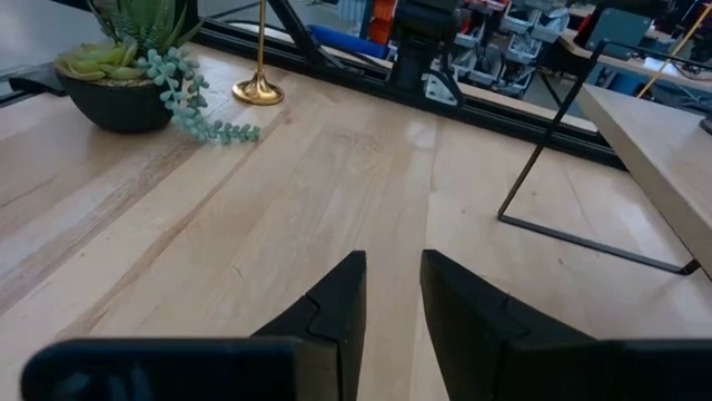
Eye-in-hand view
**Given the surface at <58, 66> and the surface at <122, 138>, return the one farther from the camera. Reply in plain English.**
The more distant is the surface at <122, 138>.

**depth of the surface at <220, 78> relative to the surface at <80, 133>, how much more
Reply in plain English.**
Looks like 15.9 cm.

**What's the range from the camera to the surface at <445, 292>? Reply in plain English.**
It's 8.3 cm away.

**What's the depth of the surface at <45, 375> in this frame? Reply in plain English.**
About 3.6 cm from the camera.

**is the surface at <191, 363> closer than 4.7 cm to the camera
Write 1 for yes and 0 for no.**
1

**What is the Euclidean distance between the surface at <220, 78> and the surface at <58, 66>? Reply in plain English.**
It comes to 21.6 cm.

